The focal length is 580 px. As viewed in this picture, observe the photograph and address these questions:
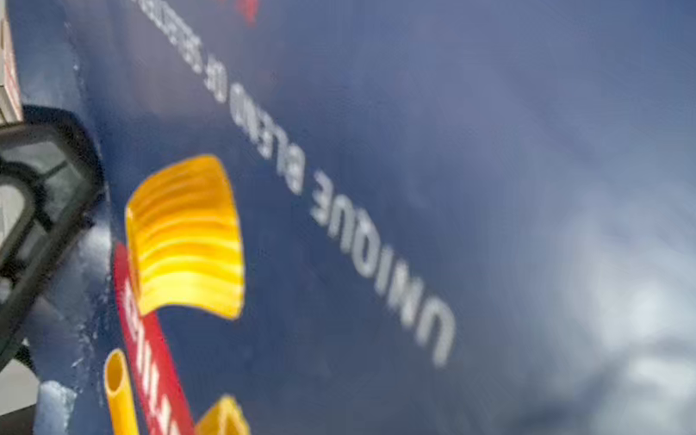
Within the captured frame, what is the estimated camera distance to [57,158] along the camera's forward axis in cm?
12.8

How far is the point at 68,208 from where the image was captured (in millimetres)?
131

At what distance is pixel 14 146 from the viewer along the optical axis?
4.95 inches

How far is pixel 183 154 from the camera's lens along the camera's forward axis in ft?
0.305

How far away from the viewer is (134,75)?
0.101 m

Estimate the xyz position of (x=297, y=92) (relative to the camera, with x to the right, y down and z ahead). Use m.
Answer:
(-0.005, -0.013, 0.067)

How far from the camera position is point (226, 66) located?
3.05 inches

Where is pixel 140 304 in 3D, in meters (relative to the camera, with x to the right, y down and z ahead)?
(-0.038, 0.015, 0.111)

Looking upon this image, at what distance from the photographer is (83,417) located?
14.9 cm

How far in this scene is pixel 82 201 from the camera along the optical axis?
0.429ft

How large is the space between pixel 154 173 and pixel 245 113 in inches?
1.32

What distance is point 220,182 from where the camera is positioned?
0.278ft

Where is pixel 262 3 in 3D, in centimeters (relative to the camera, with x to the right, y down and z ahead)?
(-1.0, -2.3, 6.8)
